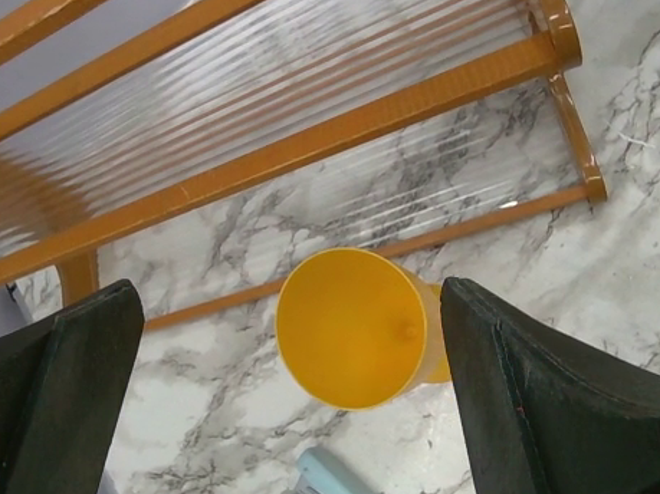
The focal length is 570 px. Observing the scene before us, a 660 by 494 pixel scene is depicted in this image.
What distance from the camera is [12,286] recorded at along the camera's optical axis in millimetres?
675

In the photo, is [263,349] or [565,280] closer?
[565,280]

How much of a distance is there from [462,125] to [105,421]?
0.389 m

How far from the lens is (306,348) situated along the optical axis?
0.318 metres

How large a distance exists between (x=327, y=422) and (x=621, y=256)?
0.835 ft

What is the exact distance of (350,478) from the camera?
436 millimetres

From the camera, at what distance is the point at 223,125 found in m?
0.557

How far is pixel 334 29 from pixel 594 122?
0.246m

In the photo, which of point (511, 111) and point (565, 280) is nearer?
point (565, 280)

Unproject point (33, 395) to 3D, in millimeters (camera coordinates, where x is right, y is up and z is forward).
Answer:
(-49, -24, 92)

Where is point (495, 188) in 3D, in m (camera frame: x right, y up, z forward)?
(0.127, 0.045, 0.433)

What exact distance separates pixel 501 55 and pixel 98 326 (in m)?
0.244

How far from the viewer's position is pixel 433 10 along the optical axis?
18.90 inches

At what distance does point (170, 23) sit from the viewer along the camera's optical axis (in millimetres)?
392

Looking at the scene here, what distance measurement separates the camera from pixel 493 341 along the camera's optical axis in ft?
0.360

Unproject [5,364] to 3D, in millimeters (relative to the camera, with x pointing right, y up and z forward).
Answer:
(-51, -18, 87)

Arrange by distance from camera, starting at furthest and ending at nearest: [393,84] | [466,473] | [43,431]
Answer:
1. [393,84]
2. [466,473]
3. [43,431]

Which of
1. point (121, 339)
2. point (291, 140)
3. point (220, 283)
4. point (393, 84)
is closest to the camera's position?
point (121, 339)

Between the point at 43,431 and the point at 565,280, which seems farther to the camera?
the point at 565,280

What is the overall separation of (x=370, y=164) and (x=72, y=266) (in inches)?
12.65

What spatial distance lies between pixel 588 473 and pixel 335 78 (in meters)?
0.476

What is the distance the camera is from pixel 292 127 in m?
0.520

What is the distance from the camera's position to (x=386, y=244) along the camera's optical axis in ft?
1.522
